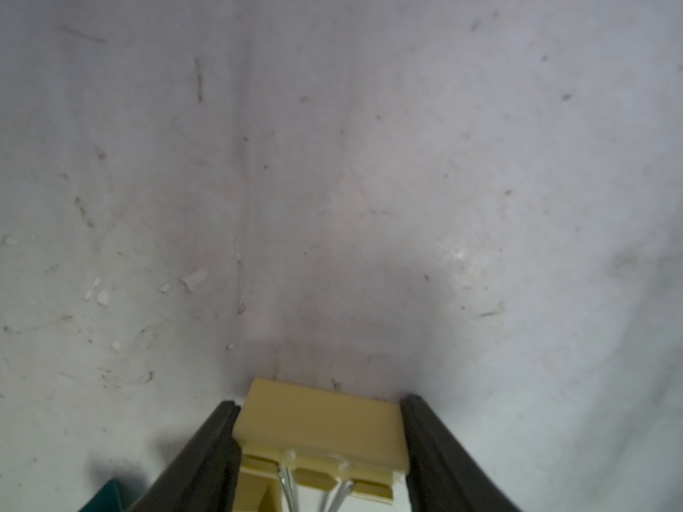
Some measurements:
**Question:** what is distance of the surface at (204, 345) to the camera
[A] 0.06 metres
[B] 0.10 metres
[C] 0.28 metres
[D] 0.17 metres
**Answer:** B

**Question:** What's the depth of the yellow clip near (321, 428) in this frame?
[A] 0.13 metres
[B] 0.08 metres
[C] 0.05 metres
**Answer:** B

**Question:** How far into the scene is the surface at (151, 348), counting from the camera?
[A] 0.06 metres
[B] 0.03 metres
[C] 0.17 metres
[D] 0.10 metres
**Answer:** D

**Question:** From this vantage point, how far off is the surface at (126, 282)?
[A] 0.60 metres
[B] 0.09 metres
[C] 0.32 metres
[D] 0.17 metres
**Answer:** B

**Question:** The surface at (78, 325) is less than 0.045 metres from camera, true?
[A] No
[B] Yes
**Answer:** A

